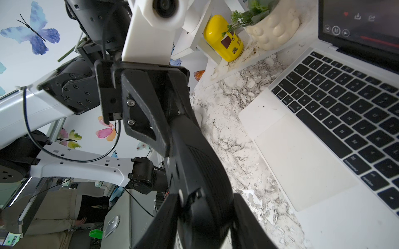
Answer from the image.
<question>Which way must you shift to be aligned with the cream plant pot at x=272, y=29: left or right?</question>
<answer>Right.</answer>
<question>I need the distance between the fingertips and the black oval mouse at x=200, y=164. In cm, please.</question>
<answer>3.3 centimetres.</answer>
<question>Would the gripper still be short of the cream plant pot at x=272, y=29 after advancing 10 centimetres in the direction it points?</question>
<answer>Yes.</answer>
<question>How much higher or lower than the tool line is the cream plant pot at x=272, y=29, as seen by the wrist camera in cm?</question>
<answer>12.2 centimetres up.</answer>
